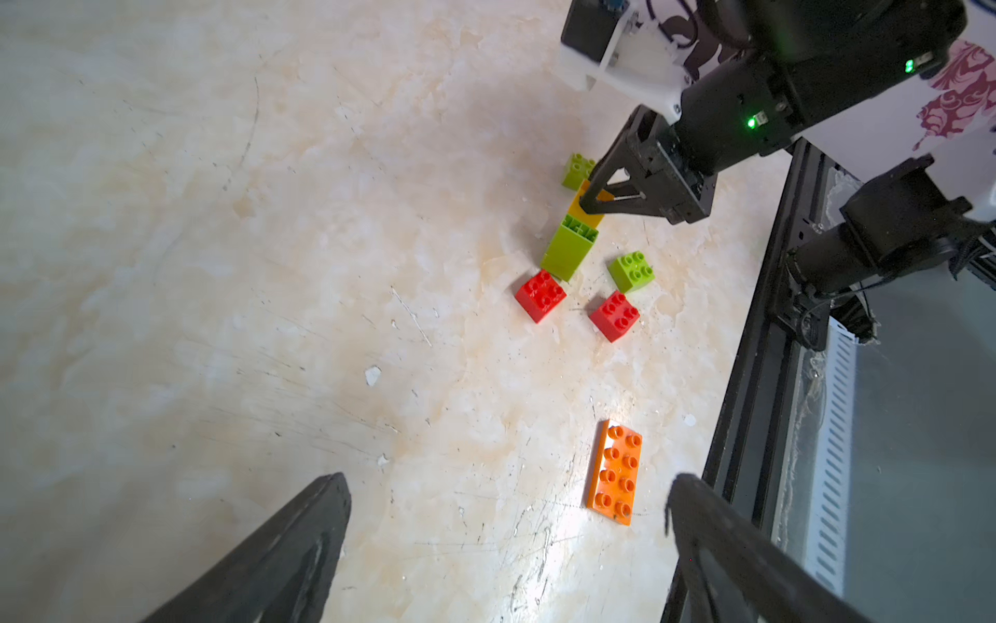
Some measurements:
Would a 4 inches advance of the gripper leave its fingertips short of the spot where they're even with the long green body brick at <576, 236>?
Yes.
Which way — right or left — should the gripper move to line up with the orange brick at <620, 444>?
Right.
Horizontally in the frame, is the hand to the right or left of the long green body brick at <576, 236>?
Left.
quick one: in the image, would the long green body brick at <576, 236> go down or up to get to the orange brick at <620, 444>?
Down.
